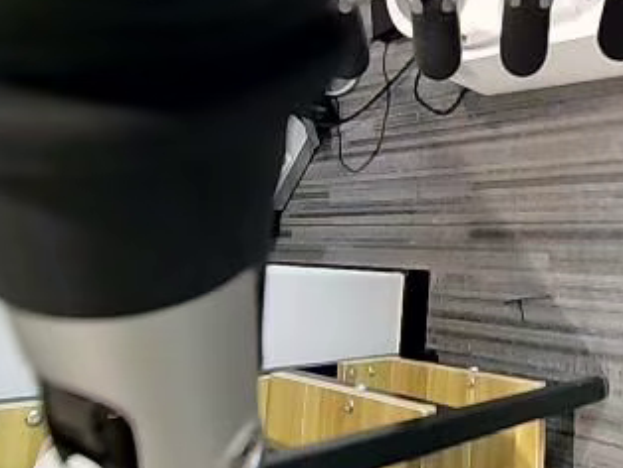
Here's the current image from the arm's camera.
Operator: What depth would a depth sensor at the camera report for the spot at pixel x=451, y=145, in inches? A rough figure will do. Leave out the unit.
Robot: 33
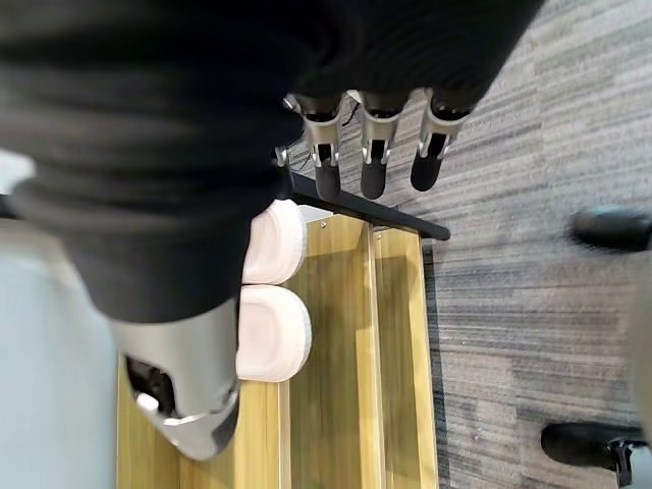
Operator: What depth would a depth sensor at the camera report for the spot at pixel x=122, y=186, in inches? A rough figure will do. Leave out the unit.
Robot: 2
